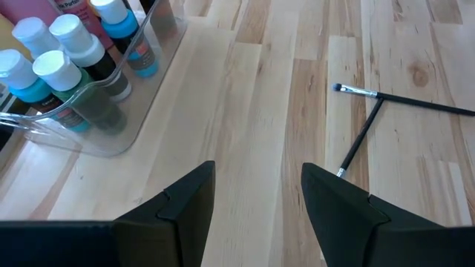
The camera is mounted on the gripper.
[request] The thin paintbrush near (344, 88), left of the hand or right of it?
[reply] Right
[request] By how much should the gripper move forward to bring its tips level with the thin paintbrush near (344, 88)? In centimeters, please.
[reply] Roughly 19.1 cm
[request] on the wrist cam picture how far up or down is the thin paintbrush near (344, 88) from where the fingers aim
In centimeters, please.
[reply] Up by 1.1 cm
